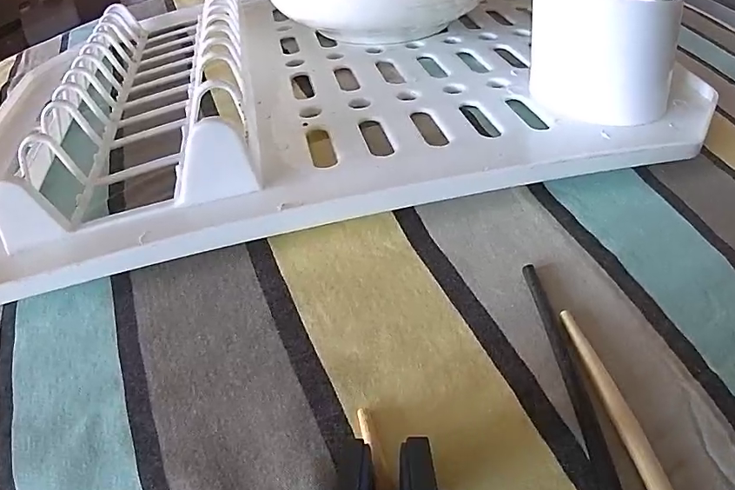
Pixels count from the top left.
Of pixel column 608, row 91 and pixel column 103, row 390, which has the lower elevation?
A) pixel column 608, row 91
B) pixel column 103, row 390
B
